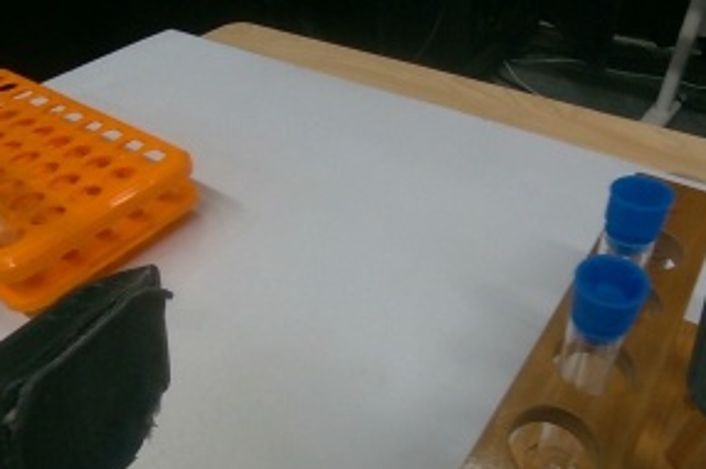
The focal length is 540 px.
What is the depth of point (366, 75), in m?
0.538
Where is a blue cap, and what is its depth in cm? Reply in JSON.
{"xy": [610, 287], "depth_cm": 12.9}
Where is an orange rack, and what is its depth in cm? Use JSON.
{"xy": [90, 186], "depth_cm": 30.1}
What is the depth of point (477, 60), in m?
1.703
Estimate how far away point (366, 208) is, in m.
0.351
